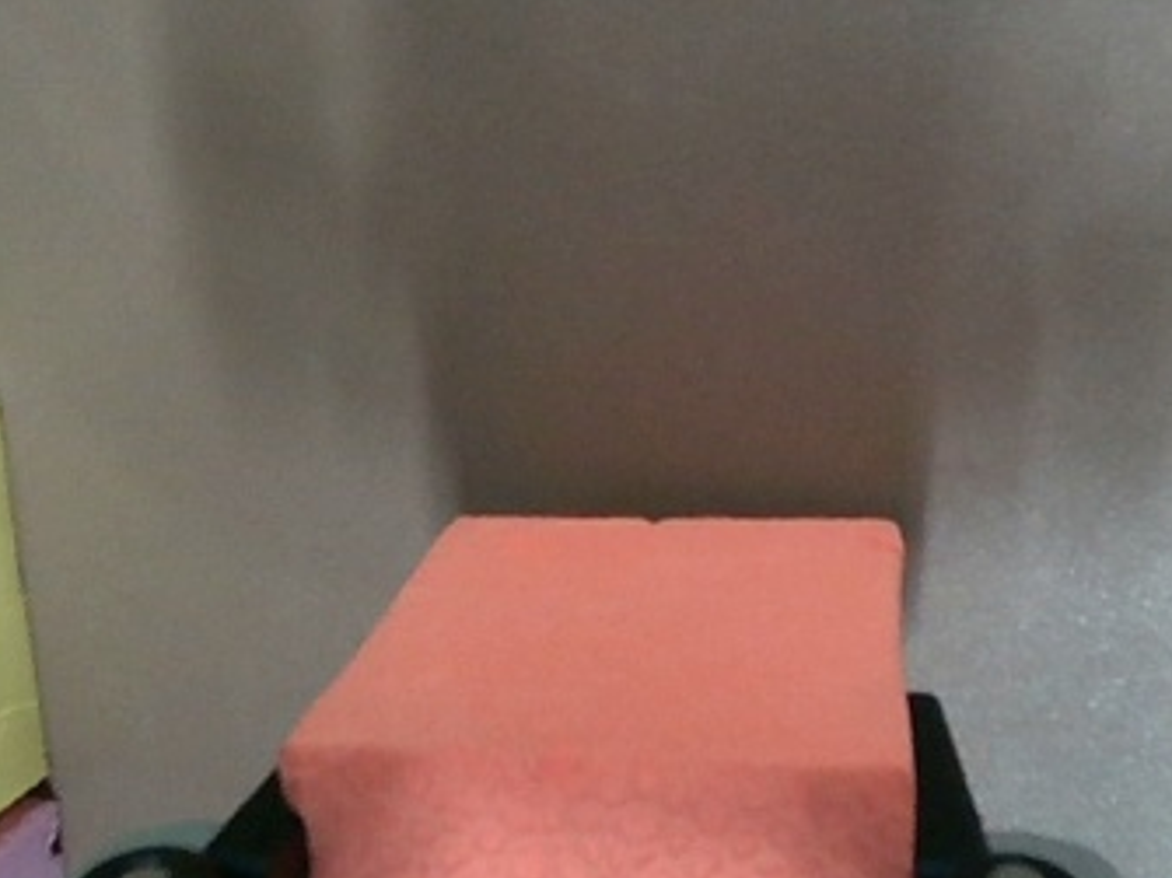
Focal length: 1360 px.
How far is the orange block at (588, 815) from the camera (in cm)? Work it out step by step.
Real span ≈ 5.6 cm
Opposite edges: (302, 815), (911, 815)
Span in pixels = 911 - 302 = 609 px
Distance = focal length * real span / span in pixels = 1360 * 5.6 / 609 = 12.5 cm
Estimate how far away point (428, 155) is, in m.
0.183
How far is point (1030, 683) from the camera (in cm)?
18.2
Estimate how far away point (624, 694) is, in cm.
13.1
